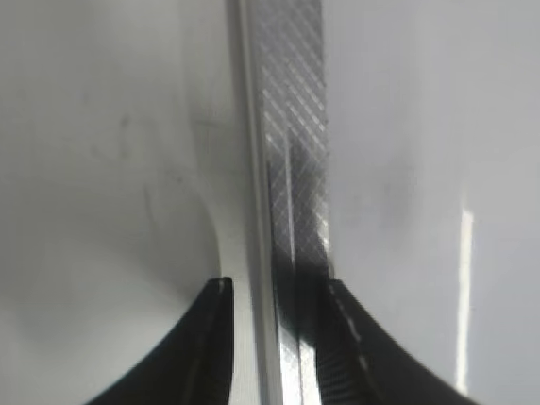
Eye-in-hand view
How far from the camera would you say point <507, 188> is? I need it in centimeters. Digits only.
13.6
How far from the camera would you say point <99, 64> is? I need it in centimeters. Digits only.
9.9
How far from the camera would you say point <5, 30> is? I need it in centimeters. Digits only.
9.5
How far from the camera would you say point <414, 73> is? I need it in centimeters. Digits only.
11.8
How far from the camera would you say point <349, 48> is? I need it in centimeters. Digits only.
11.1
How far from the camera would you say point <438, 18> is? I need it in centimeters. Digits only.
11.8
